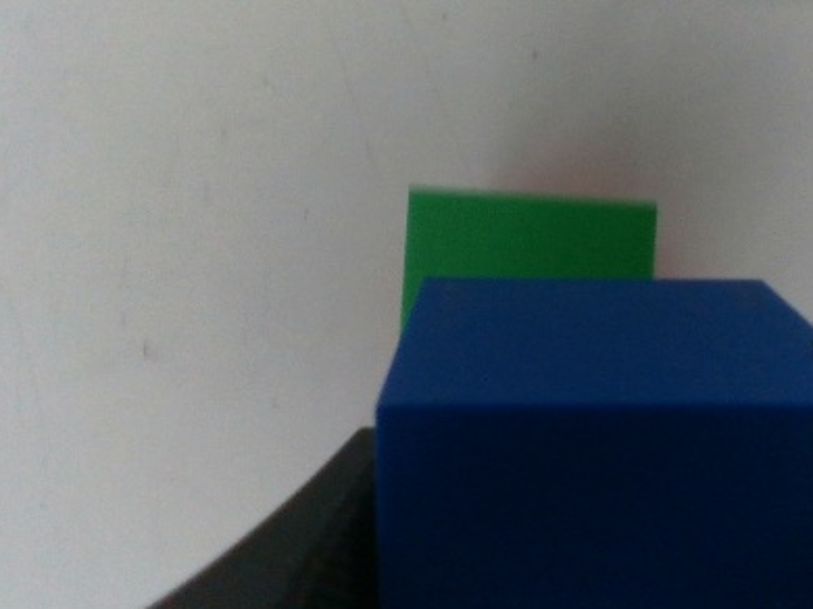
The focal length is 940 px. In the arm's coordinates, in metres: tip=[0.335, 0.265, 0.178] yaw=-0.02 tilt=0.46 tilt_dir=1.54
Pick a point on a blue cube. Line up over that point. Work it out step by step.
Blue cube: pixel (636, 436)
Spot straight below the gripper: (601, 520)
Error right in the image ≈ 0.003 m
Error up in the image ≈ 0.012 m
Image right, in the arm's axes = (cos(yaw), sin(yaw)) = (cos(-0.02), sin(-0.02)) = (1.000, -0.020)
Image up, in the arm's axes = (-sin(yaw), cos(yaw)) = (0.020, 1.000)
Move = error right · image right + error up · image up = 0.003 · (1.000, -0.020) + 0.012 · (0.020, 1.000) = (0.003, 0.012) m
Goal = tip + move = (0.335, 0.265) + (0.003, 0.012) = (0.338, 0.277) m
Distance to move = √(0.003² + 0.012²) = 0.012 m
Lined up before moving (within 0.02 m)? 0.012 < 0.02, so yes
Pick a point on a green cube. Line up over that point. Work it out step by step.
Green cube: pixel (484, 236)
Spot straight below the gripper: (601, 520)
Error right in the image ≈ -0.021 m
Error up in the image ≈ 0.048 m
Image right, in the arm's axes = (cos(yaw), sin(yaw)) = (cos(-0.02), sin(-0.02)) = (1.000, -0.020)
Image up, in the arm's axes = (-sin(yaw), cos(yaw)) = (0.020, 1.000)
Move = error right · image right + error up · image up = -0.021 · (1.000, -0.020) + 0.048 · (0.020, 1.000) = (-0.020, 0.048) m
Goal = tip + move = (0.335, 0.265) + (-0.020, 0.048) = (0.315, 0.313) m
Distance to move = √((-0.020)² + 0.048²) = 0.052 m
Lined up before moving (within 0.02 m)? 0.052 ≥ 0.02, so no
